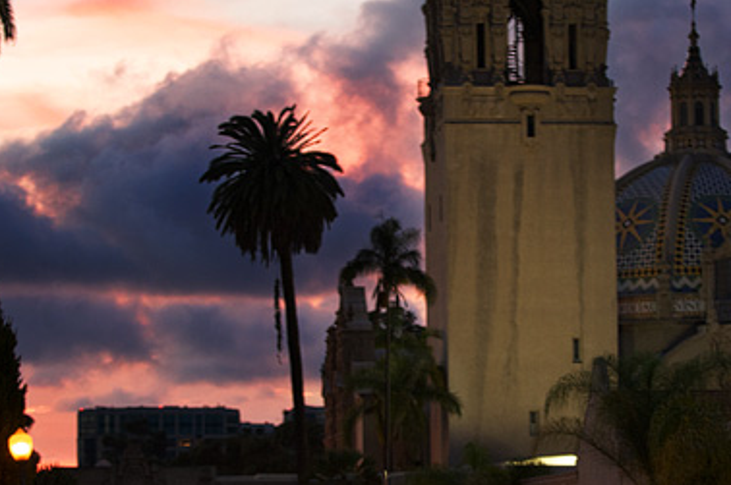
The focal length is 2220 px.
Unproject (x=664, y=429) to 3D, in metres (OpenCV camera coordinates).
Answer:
(7.08, 4.44, 52.28)

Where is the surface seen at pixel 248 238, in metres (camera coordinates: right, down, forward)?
(-4.14, -0.13, 78.98)

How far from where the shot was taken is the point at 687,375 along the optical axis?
59.2 meters

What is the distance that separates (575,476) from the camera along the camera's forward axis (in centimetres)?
6318

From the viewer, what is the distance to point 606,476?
59.2m

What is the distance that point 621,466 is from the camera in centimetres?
5546

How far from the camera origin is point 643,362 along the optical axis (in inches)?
2461

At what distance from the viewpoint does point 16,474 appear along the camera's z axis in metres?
36.4

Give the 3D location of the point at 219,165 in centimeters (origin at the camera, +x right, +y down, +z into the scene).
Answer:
(-523, -277, 8002)

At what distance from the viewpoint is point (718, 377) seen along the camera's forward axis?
66954 millimetres

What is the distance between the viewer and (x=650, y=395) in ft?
184

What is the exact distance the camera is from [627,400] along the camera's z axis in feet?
183
